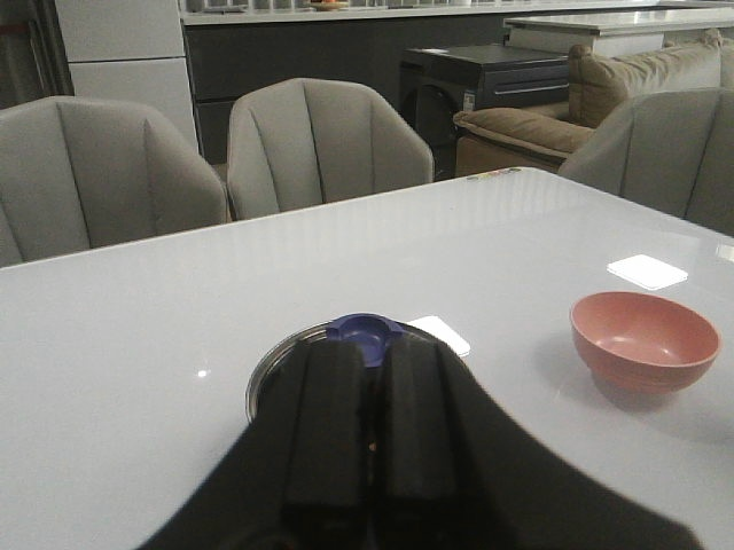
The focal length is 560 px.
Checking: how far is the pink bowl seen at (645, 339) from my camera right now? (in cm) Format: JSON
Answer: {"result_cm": 59}
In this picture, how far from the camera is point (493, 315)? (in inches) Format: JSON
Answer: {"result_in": 27}
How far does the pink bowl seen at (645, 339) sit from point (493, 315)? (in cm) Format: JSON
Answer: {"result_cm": 16}
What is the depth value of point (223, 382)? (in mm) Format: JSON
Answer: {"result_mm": 572}
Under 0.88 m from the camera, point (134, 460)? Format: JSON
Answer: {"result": true}
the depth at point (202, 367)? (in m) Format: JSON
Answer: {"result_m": 0.59}
